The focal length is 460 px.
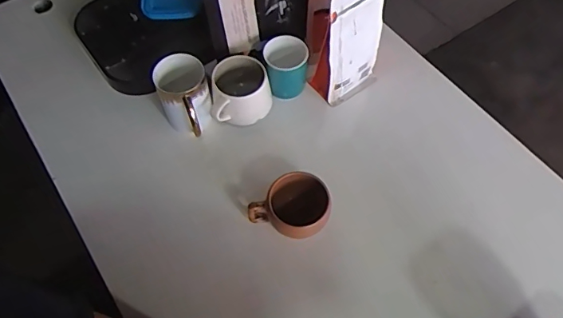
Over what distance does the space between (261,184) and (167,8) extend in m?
0.317

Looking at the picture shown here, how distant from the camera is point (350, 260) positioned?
0.572 m

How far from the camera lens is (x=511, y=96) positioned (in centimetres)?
167.7

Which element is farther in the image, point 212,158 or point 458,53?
point 458,53

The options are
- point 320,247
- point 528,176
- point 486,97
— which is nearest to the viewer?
point 320,247

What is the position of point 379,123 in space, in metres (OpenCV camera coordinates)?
(0.145, -0.053, 0.680)

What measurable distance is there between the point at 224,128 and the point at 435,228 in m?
0.321

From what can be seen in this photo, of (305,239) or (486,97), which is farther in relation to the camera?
(486,97)

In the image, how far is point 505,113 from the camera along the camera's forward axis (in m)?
1.629

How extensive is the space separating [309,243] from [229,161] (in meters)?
0.163

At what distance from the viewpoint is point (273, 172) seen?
644 millimetres

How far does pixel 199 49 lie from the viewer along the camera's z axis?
0.679 meters

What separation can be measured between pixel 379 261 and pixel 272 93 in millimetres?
285

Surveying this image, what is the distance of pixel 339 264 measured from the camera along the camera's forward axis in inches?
22.48

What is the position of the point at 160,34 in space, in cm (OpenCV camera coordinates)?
(-18.3, -18.7, 69.4)

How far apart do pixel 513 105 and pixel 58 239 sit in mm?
1585

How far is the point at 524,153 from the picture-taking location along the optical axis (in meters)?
0.637

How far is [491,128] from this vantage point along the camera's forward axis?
0.637 m

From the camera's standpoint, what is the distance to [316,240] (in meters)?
0.586

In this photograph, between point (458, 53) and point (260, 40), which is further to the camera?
point (458, 53)

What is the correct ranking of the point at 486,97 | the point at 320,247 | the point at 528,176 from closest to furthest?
the point at 320,247 < the point at 528,176 < the point at 486,97

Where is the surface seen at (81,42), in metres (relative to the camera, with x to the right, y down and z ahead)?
(-0.321, -0.187, 0.739)

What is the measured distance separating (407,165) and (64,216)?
47.3 centimetres
